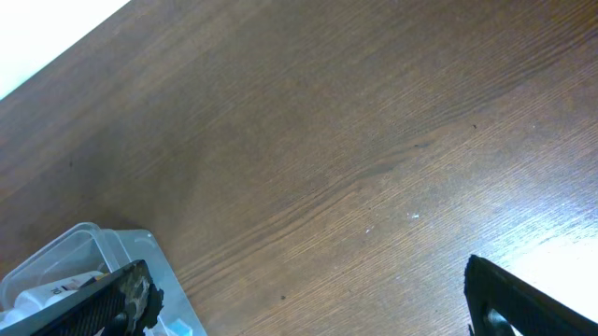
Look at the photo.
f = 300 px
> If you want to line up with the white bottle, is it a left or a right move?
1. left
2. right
1.
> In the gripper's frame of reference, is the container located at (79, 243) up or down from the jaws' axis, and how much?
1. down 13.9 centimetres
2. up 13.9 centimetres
1.
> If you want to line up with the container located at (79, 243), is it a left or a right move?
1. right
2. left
2.
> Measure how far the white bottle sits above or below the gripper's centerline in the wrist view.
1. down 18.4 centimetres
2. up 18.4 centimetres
1.
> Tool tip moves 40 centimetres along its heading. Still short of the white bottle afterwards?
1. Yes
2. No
2.
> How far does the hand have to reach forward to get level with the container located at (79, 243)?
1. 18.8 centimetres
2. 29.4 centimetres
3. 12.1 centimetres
1.
